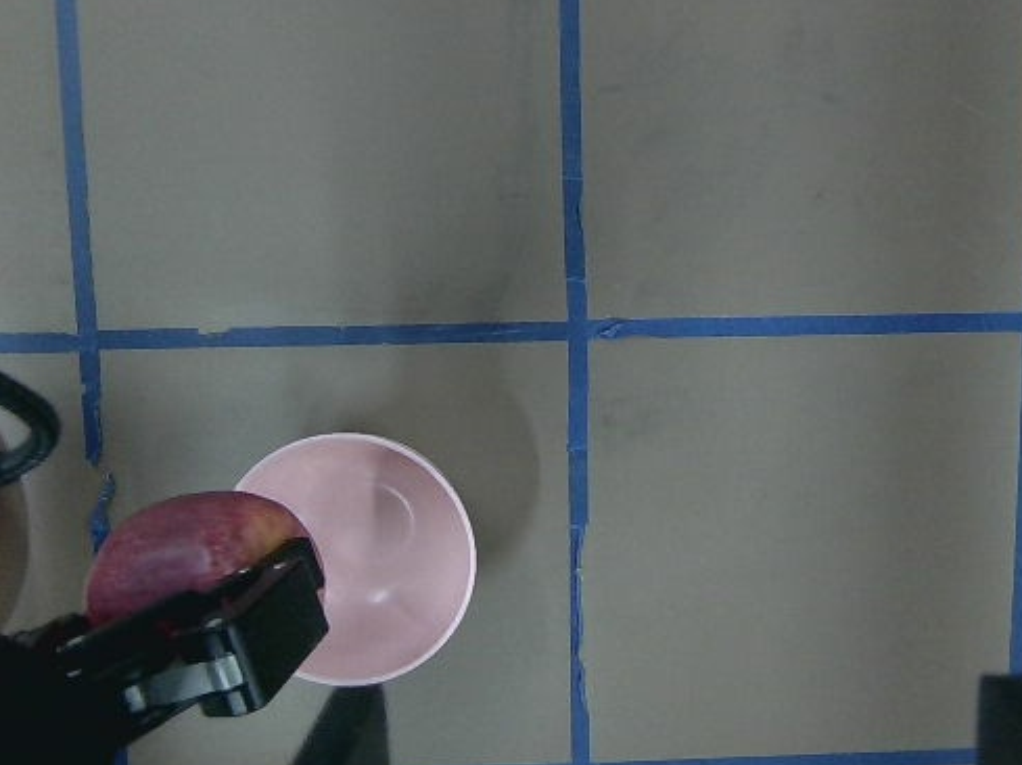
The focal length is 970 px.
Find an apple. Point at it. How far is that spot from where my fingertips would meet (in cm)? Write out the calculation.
Where the fingertips would meet: at (676, 703), depth: about 16.0 cm
Apple: at (178, 544), depth: about 30.7 cm
Ahead = object depth - fingertip depth = 30.7 - 16.0 = 14.7 cm
Right of the fingertips: about -14.7 cm
Down from the fingertips: about 0.2 cm
Total distance = sqrt(ahead^2 + right^2 + down^2) = sqrt(14.7^2 + (-14.7)^2 + 0.2^2) = 20.8 cm
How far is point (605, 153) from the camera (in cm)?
48.3
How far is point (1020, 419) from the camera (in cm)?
50.9
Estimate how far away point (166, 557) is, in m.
0.305
